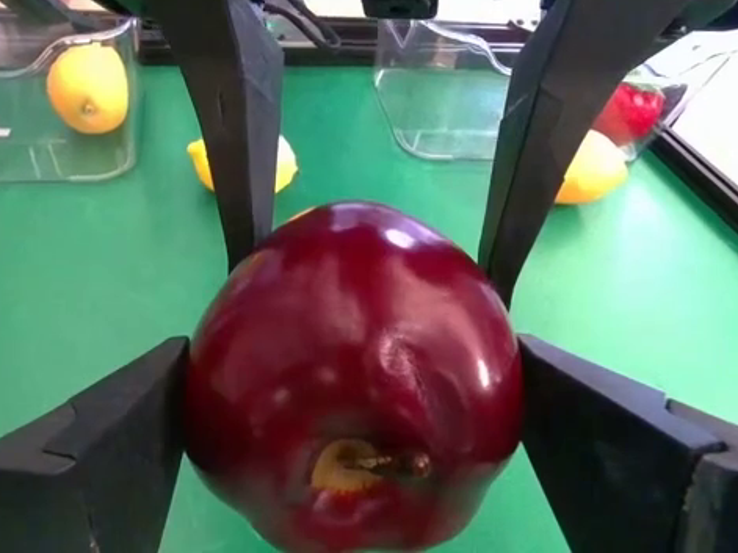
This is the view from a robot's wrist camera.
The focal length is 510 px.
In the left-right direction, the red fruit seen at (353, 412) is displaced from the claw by 0.4 cm to the left.
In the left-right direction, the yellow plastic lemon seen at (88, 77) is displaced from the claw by 16.0 cm to the left.
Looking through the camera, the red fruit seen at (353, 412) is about 8.1 cm away.
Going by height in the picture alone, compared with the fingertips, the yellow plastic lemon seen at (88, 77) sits higher.
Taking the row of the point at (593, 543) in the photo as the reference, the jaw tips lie above it.
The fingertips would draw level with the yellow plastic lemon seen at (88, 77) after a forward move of 25.9 cm.
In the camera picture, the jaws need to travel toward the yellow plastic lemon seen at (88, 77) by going up.
